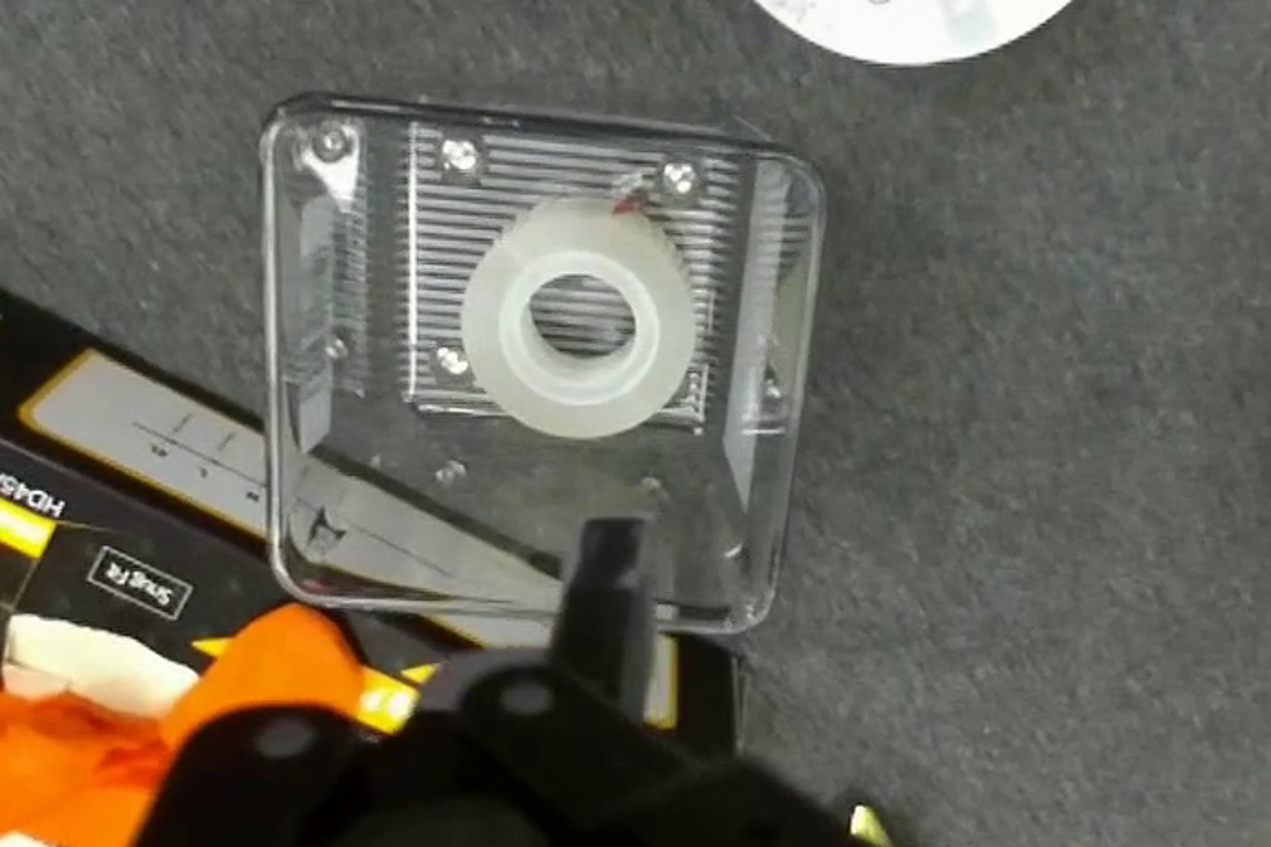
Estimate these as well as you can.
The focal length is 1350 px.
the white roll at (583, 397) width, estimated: 2.1 inches.
